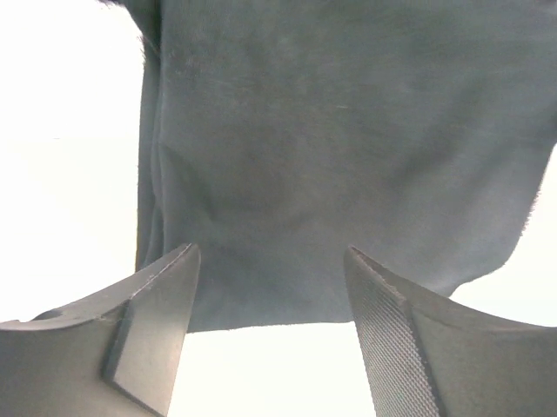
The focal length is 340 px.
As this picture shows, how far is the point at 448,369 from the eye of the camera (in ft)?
0.204

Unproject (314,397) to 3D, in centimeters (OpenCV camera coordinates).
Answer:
(3.7, 16.2, 29.4)

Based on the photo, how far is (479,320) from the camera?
0.071 meters

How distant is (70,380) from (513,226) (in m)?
0.330

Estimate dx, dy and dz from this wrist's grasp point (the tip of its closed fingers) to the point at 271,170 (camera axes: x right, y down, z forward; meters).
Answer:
(0.001, -0.040, 0.032)

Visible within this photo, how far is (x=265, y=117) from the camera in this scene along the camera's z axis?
17.1 centimetres

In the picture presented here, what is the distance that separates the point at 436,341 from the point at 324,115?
0.137 meters

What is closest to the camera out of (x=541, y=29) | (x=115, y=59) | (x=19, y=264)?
(x=115, y=59)

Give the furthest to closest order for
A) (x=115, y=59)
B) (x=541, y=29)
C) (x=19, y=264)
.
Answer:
(x=541, y=29) → (x=19, y=264) → (x=115, y=59)

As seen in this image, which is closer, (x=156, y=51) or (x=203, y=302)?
(x=156, y=51)

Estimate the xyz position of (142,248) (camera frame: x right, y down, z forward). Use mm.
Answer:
(-70, 20, 183)

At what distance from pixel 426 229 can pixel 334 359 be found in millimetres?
131

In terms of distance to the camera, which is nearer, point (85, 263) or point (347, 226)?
point (85, 263)

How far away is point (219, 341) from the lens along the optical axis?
0.231m

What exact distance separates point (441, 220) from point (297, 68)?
14.9 centimetres

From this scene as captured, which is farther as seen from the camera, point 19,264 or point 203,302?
point 203,302

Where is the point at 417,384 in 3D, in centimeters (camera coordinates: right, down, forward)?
(3.3, 3.9, 7.6)

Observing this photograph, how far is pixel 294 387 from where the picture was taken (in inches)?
10.99

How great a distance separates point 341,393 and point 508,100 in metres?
0.269

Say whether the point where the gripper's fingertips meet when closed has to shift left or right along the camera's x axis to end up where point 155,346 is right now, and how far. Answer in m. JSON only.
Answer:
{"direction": "left", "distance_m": 0.033}

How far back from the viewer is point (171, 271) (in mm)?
114

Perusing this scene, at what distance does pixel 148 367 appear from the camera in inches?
3.73

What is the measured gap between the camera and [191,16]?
0.142m

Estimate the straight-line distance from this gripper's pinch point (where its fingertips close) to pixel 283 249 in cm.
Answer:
5.4

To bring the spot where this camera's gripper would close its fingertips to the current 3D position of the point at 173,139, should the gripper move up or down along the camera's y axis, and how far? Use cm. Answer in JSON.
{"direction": "up", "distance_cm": 5.2}

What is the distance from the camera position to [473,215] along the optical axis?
0.251m

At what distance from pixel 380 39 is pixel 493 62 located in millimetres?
82
